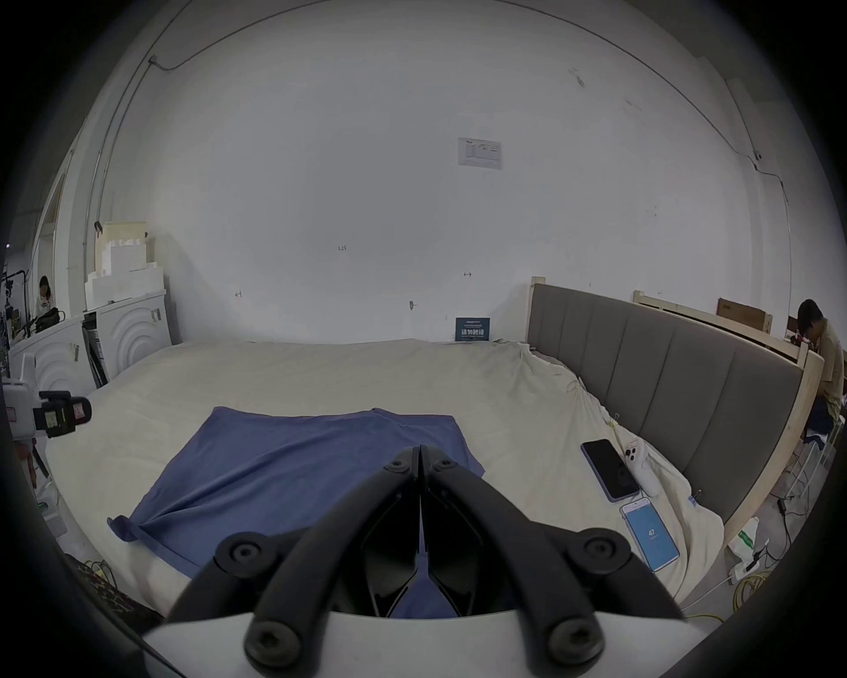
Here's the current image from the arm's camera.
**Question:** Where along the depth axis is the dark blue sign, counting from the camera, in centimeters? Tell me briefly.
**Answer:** Somewhere near 126.8 centimetres.

